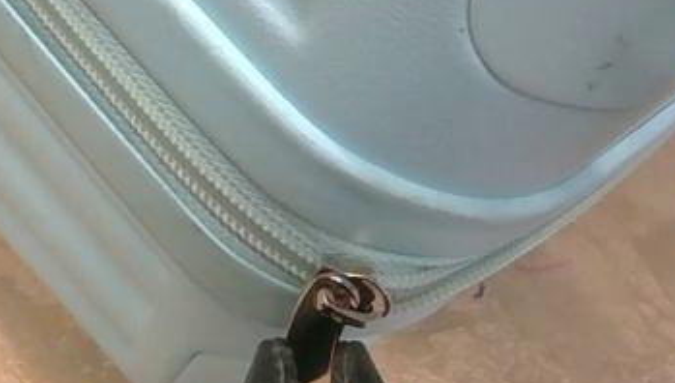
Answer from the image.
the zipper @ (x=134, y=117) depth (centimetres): 14.3
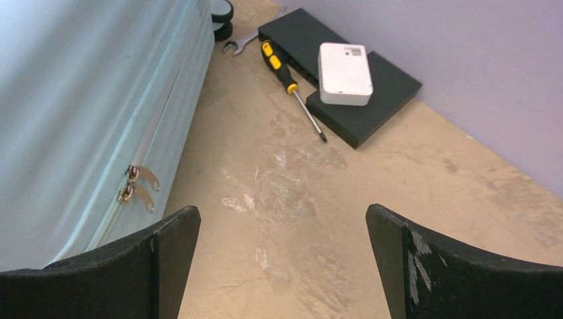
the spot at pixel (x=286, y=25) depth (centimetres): 49.1
